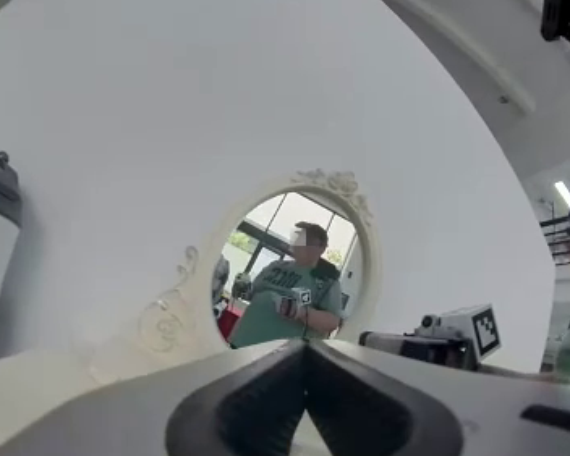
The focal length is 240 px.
[request] Need the closer of the spot at pixel (112, 139) and the spot at pixel (436, 206) to the camera.
[reply] the spot at pixel (112, 139)
[request] If you stretched a string from the spot at pixel (91, 241) straight to the spot at pixel (104, 143), how long would it be?
[reply] 32.5cm
[request] Tell me the distance from the viewpoint to the spot at pixel (308, 88).
[reply] 85.6cm
[request] Could you check if the spot at pixel (400, 131) is closer to the camera than 210cm?
[reply] yes
[request] Of the spot at pixel (415, 282) and the spot at pixel (91, 241), is the latter farther from the camera?
[reply] no
[request] How far would I have to move to get from the spot at pixel (436, 206) to the spot at pixel (400, 131) in a straight line?
[reply] 34.3cm
